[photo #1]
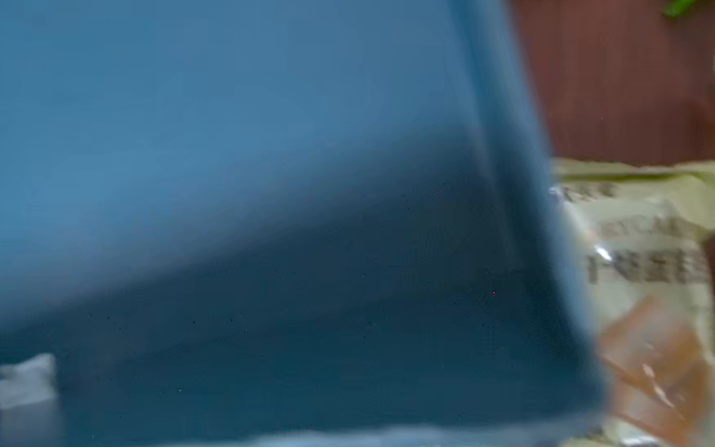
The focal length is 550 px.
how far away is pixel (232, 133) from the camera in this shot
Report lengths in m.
~0.117 m
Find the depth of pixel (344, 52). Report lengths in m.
~0.113 m
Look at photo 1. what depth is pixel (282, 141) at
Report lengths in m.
~0.115 m
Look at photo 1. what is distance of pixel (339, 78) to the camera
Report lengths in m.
~0.113 m
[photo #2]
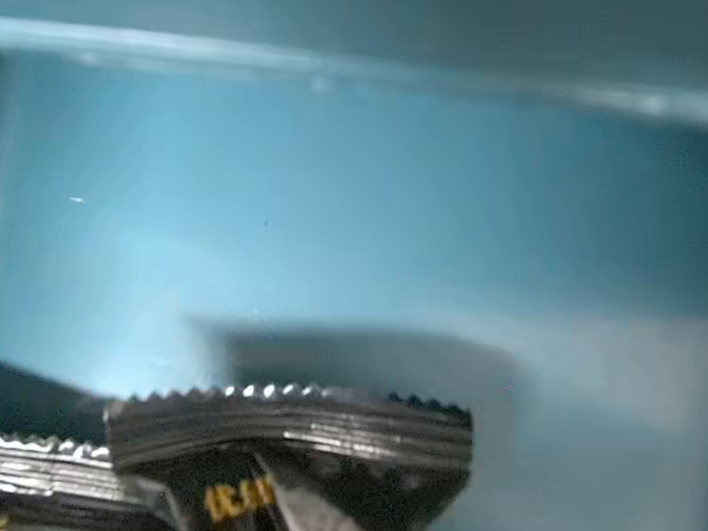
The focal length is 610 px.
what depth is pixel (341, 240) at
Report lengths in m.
~0.117 m
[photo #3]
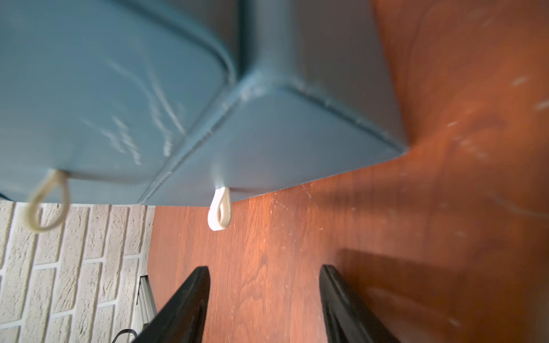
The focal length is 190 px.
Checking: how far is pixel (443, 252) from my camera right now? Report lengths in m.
~0.062 m
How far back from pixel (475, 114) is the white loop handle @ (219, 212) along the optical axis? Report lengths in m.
~0.052 m
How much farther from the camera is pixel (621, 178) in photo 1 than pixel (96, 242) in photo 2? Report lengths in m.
0.024 m
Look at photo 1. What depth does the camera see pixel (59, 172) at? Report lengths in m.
~0.126 m
